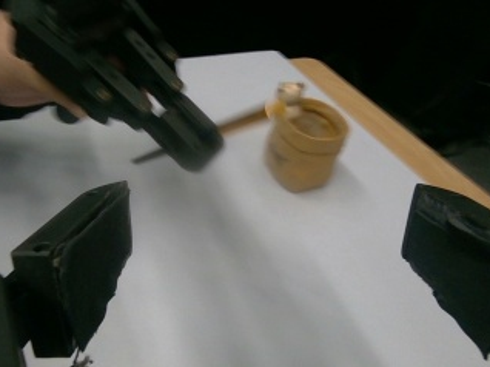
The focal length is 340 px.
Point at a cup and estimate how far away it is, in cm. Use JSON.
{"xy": [304, 151], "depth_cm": 33.1}
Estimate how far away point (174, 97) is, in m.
0.200
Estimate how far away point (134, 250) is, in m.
0.299
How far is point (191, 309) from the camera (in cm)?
26.7
